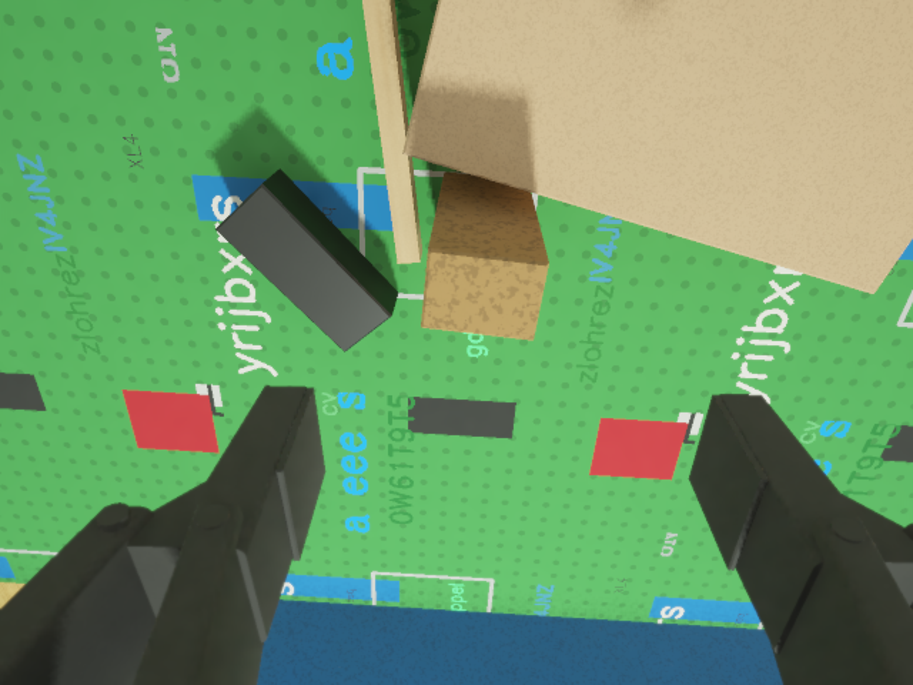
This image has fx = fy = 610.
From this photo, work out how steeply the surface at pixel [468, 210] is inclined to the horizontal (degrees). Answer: Approx. 90 deg.
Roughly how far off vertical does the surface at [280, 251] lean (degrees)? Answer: Approx. 90 deg.
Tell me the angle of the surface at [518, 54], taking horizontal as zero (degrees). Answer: Approx. 0 deg.
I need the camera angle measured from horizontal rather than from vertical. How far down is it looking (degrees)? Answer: Approx. 60 deg.
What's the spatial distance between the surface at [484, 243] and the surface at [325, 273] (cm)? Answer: Approx. 8.4 cm.
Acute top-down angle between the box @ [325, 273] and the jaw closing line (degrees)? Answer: Approx. 50 deg.
